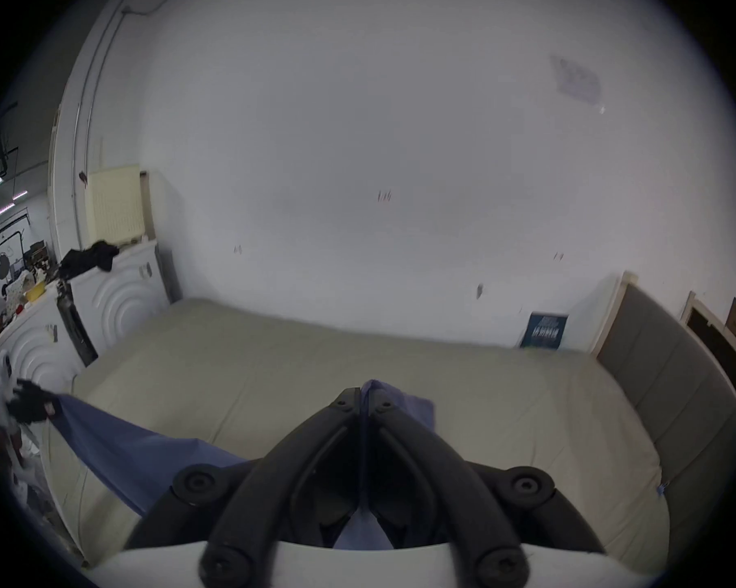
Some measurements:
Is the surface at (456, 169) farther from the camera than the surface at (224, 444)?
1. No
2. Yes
2
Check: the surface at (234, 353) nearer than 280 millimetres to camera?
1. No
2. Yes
1
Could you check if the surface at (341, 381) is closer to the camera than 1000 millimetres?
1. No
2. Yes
2
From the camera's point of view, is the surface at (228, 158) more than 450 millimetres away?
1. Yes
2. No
1
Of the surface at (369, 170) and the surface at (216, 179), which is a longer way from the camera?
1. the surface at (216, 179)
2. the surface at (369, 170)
1
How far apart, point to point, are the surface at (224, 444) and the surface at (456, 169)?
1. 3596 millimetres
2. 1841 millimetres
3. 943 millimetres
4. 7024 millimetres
3
